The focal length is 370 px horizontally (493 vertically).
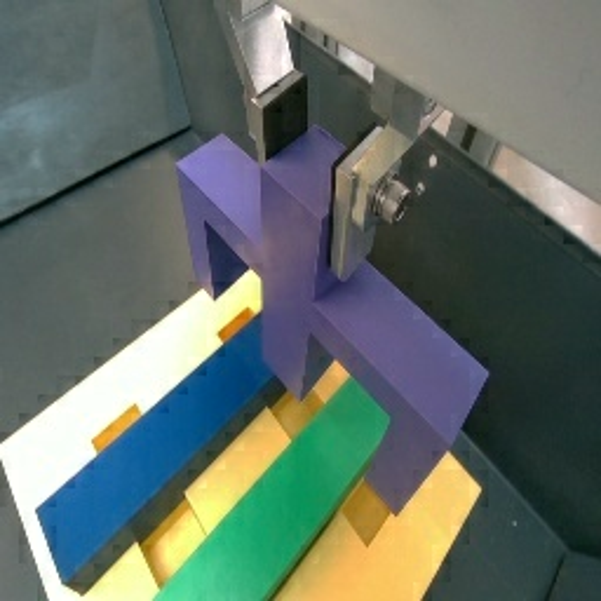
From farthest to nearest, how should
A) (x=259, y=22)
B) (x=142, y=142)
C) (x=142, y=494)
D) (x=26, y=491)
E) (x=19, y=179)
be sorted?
(x=142, y=142) → (x=19, y=179) → (x=26, y=491) → (x=142, y=494) → (x=259, y=22)

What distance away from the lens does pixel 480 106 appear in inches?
2.47

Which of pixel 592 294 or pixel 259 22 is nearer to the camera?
pixel 259 22

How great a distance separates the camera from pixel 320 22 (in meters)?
0.080

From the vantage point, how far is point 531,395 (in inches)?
10.96

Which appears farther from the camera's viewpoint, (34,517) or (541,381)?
(541,381)

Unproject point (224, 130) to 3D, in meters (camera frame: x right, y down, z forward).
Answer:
(-0.086, -0.158, 0.453)

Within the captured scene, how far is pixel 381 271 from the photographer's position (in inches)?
13.76

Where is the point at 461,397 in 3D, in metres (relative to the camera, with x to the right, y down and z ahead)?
(0.059, 0.026, 0.128)

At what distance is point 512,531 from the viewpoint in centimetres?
28.8

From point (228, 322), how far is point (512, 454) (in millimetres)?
247

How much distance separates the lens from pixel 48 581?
20.5cm

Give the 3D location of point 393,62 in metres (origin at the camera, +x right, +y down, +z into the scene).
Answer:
(0.019, -0.035, 0.071)

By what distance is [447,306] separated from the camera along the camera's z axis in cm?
31.1

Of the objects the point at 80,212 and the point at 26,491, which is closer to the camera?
the point at 26,491

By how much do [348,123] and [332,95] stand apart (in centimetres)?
2.5

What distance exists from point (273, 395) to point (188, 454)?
6.9 centimetres

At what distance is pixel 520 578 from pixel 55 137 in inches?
22.02

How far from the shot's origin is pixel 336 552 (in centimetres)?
22.3

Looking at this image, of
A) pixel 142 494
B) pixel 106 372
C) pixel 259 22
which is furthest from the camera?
pixel 106 372

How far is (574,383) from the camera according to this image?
25.6 cm

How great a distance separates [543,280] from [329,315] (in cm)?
19.7

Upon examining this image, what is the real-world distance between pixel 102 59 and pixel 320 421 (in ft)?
1.429
